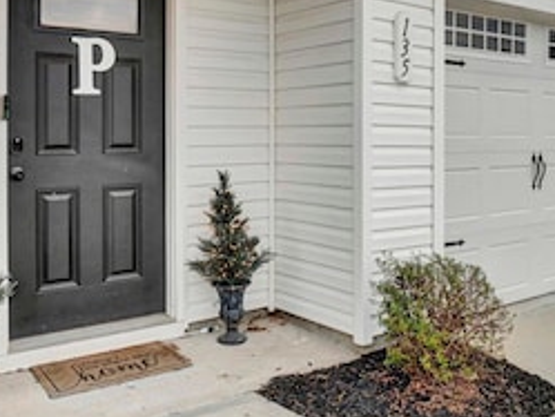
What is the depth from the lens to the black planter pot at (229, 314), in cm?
405.5
